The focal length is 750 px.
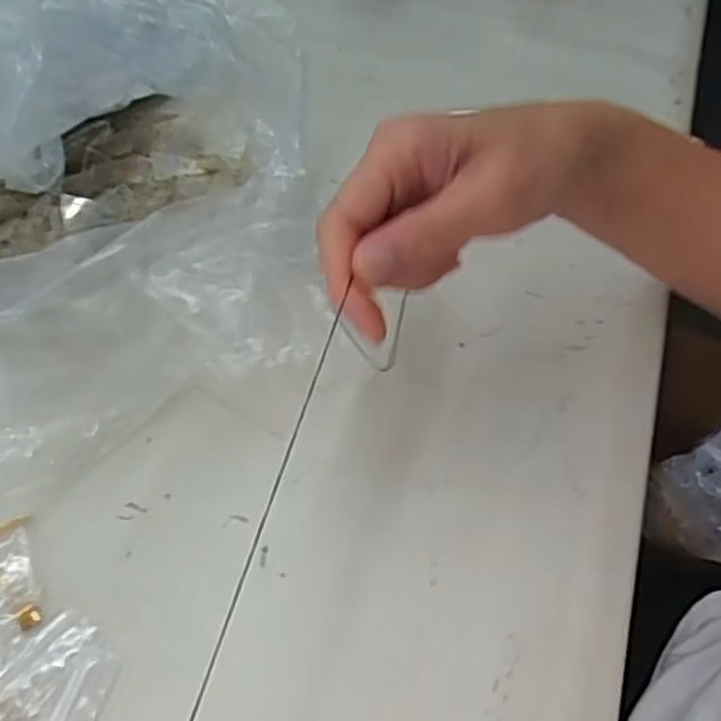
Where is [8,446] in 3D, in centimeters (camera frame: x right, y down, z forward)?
(-15.7, 3.8, 32.9)

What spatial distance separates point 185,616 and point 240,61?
1.042 feet

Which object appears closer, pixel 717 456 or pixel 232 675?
pixel 232 675

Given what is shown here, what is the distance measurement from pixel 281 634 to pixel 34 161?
28.7 cm

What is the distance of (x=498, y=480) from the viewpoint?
347mm

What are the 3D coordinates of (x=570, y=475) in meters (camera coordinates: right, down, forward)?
(0.095, 0.053, 0.347)

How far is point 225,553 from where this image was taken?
0.321m

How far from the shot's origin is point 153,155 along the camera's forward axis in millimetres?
465

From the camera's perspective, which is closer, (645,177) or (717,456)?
(645,177)

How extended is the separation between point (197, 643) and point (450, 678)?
100 mm

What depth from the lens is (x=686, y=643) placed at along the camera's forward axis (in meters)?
0.420

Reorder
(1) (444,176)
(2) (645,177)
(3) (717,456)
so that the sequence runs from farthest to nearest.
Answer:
1. (3) (717,456)
2. (2) (645,177)
3. (1) (444,176)

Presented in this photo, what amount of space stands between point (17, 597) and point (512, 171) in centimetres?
25.8

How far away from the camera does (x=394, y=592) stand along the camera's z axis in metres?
0.312

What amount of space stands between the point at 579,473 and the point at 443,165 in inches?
6.12

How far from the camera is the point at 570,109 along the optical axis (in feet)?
1.014

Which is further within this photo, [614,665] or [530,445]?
[530,445]

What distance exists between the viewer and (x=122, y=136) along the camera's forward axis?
1.503ft

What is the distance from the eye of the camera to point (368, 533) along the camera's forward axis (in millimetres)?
328

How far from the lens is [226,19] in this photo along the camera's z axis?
438 millimetres

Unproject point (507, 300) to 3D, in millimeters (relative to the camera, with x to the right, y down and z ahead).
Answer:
(80, -32, 415)

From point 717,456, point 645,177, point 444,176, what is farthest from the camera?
point 717,456

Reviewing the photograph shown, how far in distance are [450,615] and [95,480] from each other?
0.550ft
